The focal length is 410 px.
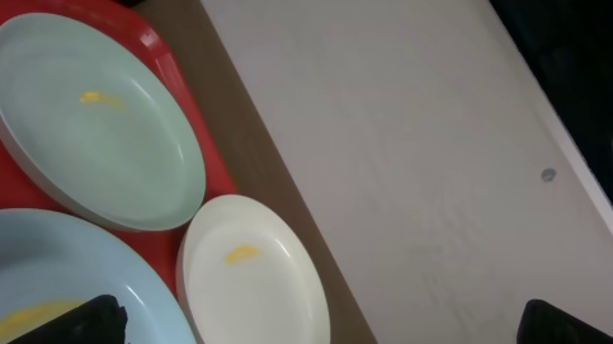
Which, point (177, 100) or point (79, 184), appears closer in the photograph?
point (79, 184)

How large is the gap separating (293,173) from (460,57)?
31.0 centimetres

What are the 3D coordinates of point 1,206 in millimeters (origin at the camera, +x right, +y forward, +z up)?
(-170, 234, -19)

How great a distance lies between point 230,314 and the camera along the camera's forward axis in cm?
35.1

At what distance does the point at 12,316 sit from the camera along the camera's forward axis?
20.0 cm

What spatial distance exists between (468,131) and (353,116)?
0.174m

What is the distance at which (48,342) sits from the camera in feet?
0.238

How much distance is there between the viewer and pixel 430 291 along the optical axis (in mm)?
620

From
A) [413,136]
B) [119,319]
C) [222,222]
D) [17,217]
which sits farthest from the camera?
[413,136]

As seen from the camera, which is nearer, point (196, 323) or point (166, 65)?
point (196, 323)

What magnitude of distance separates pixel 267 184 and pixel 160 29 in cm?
24.3

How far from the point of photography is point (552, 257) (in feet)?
1.871

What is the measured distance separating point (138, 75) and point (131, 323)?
23.2cm

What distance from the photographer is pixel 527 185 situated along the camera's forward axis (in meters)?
0.576

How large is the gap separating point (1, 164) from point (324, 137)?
0.466 m

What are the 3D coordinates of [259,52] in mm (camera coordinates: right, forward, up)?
(-78, 688, 199)

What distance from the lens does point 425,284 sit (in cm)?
62.2

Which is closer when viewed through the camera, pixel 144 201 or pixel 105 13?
pixel 144 201

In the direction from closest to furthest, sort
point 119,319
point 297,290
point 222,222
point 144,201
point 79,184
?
1. point 119,319
2. point 79,184
3. point 144,201
4. point 222,222
5. point 297,290

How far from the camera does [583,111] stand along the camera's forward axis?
57.1 cm

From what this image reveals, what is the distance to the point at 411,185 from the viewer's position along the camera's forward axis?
62.3cm

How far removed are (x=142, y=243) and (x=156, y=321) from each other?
0.209 ft

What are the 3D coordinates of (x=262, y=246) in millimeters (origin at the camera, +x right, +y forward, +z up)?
(-46, 430, -78)
